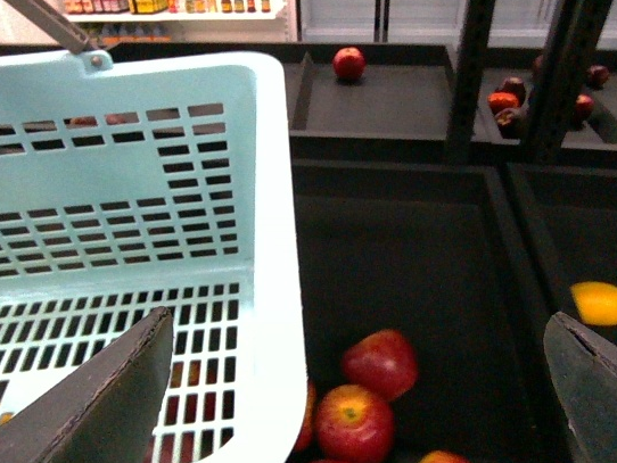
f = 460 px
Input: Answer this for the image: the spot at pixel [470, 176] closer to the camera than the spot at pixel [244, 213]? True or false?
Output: False.
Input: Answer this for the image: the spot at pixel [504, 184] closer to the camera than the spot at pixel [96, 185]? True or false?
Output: False.
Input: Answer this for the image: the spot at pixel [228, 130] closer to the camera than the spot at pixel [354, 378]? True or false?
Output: True.
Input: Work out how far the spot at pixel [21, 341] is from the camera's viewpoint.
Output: About 386 millimetres.
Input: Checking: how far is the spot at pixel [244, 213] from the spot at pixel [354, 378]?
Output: About 184 millimetres.
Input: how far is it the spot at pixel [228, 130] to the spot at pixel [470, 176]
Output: About 598 millimetres.
